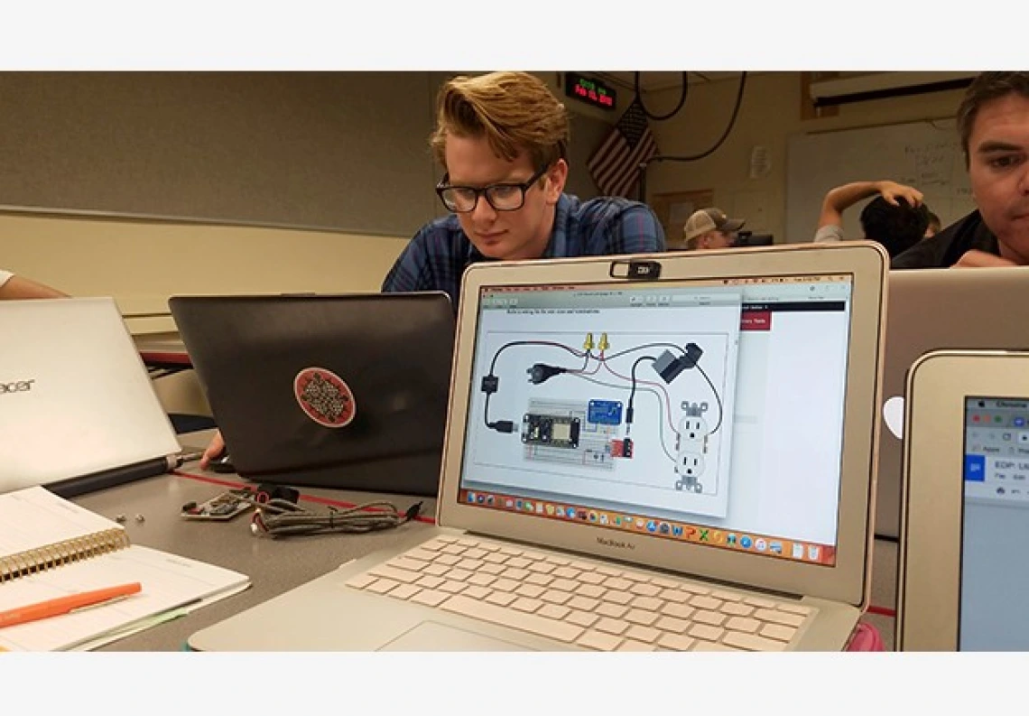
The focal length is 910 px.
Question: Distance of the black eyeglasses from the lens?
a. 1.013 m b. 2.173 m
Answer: a. 1.013 m

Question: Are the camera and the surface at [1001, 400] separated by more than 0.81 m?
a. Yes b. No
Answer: b. No

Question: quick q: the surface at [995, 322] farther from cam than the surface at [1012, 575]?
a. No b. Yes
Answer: b. Yes

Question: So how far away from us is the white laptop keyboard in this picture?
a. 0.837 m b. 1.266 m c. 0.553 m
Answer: c. 0.553 m

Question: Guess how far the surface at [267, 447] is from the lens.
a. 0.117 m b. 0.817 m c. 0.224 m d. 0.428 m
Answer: b. 0.817 m

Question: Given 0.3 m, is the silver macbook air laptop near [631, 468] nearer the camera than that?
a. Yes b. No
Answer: b. No

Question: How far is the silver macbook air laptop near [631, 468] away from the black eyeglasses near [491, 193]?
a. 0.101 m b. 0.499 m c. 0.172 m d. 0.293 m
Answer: b. 0.499 m

